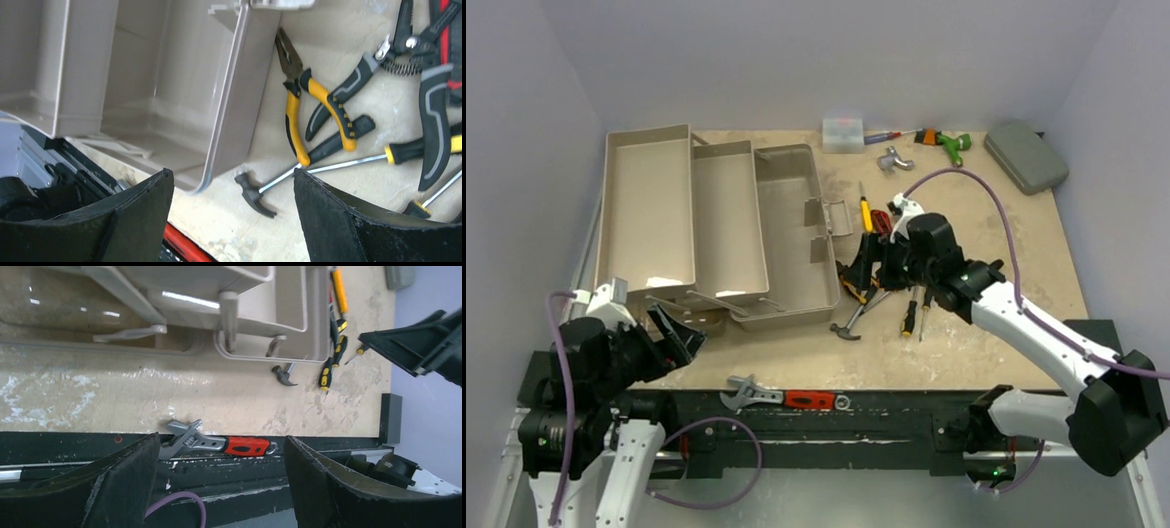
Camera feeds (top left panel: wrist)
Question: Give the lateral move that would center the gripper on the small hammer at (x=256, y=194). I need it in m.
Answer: right 0.028

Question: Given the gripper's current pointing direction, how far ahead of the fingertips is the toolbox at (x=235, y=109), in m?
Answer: 0.085

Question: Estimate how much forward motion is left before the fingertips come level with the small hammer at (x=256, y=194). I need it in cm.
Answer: 6.1

